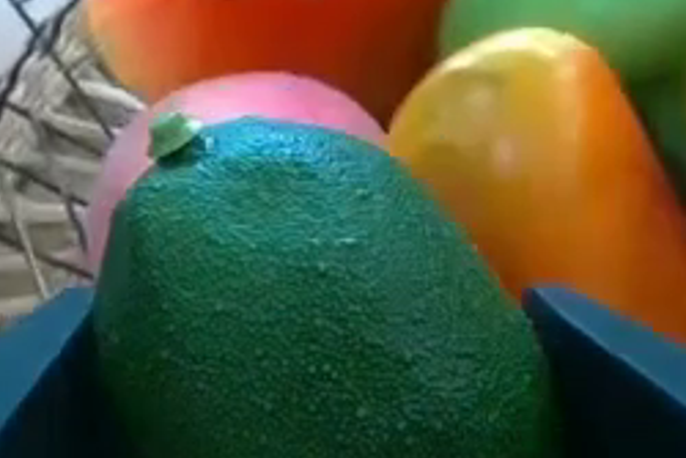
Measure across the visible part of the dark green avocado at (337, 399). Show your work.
Real size ≈ 4.5 cm
Endpoints: (105, 399), (550, 399)
Apparent size = 550 − 105 = 445 px
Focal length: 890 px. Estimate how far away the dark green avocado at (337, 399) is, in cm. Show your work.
Depth = focal length × real size ÷ apparent size = 890 × 4.5 ÷ 445 = 9.0 cm
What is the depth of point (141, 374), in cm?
8.8
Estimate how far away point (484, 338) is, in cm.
8.8
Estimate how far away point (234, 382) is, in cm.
8.4
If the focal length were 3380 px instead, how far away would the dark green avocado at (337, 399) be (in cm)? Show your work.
Depth = focal length × real size ÷ apparent size = 3380 × 4.5 ÷ 445 = 34.2 cm
